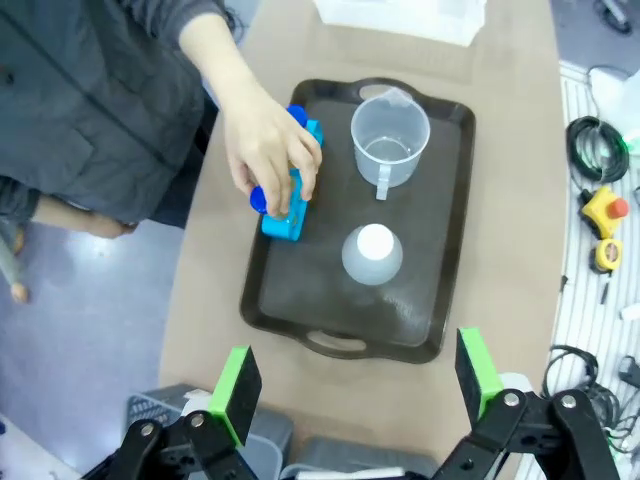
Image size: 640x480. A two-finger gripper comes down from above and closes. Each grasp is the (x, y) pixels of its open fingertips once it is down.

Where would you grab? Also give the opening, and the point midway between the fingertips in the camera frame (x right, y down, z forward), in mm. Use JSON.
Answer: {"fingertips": [[338, 248], [408, 260]], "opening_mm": 80, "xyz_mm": [57, 10, 402]}

